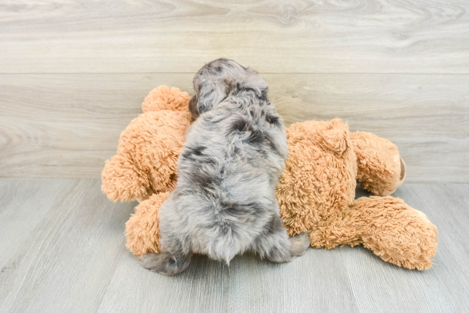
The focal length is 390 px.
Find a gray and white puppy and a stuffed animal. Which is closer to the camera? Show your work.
Gray and white puppy: pixel (226, 175), depth ≈ 46.6 cm
Stuffed animal: pixel (295, 191), depth ≈ 53.2 cm
Depths: 46.6 < 53.2
Closer to the camera: gray and white puppy
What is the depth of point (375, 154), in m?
0.60
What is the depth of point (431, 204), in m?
0.65
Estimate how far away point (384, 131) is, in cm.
65.7
